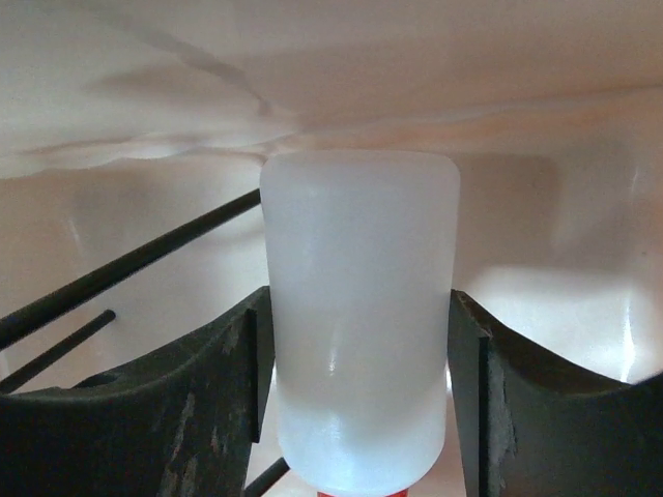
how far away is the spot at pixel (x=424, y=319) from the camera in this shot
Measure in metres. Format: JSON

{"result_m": 0.125}

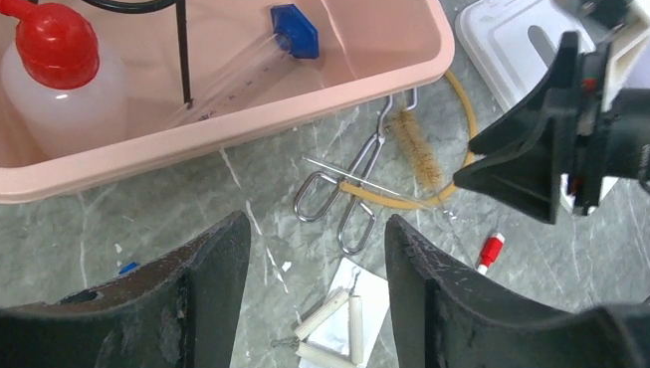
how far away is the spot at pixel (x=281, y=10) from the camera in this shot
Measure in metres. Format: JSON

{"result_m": 0.362}

